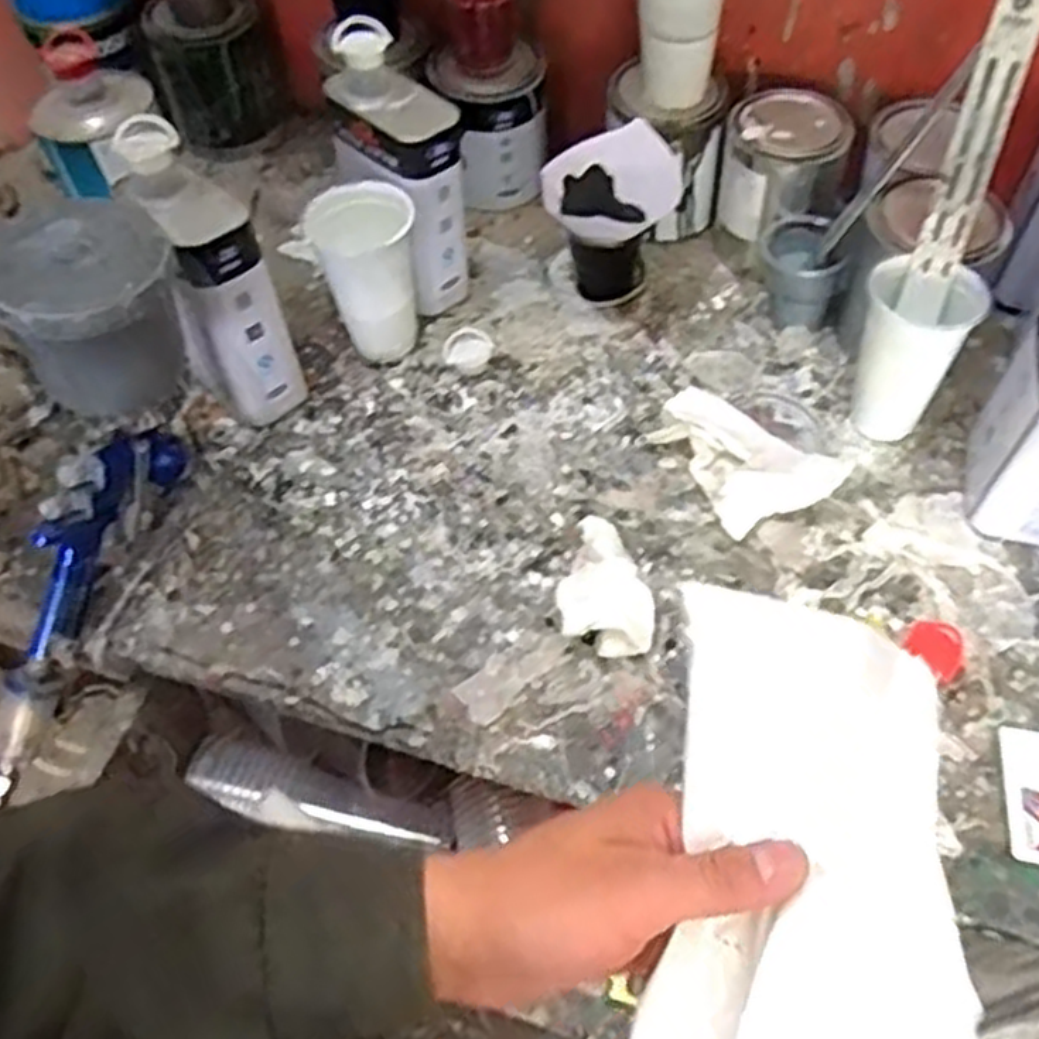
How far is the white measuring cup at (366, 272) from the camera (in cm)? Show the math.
Opposite edges: (364, 181), (371, 363)
True size: about 14.9 cm
Apparent size = sqrt((371 - 364)^2 + (363 - 181)^2) = 182 px
Focal length: about 990 px
Distance from the camera = focal length * true size / apparent size = 990 * 14.9 / 182 = 81.0 cm
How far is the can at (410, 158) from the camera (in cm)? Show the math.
Opposite edges: (374, 18), (431, 316)
True size: about 25.6 cm
Apparent size = sqrt((431 - 374)^2 + (316 - 18)^2) = 303 px
Distance from the camera = focal length * true size / apparent size = 990 * 25.6 / 303 = 83.6 cm
